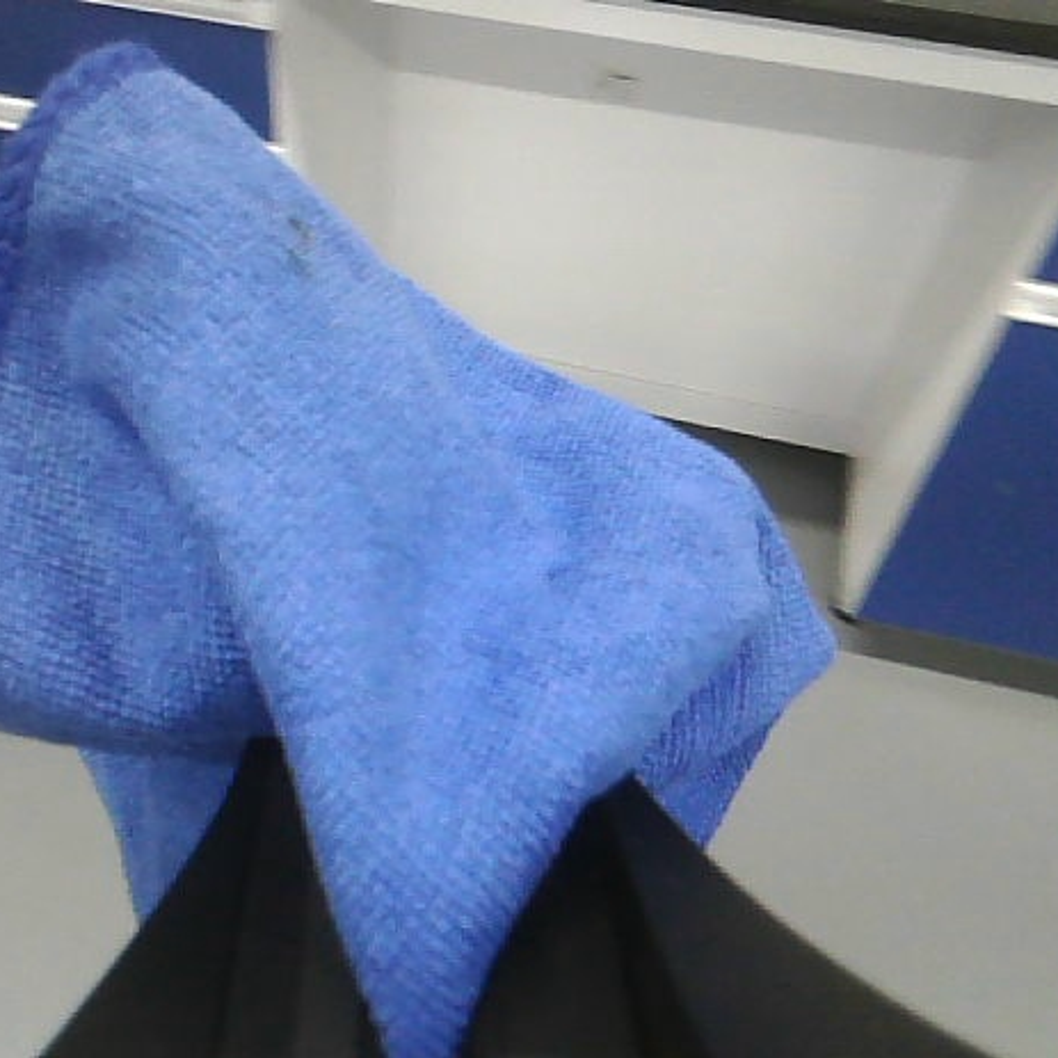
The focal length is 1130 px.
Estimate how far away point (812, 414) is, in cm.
159.6
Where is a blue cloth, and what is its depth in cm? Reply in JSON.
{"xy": [380, 529], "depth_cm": 10.3}
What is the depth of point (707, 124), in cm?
134.7
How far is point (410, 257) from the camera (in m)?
1.597
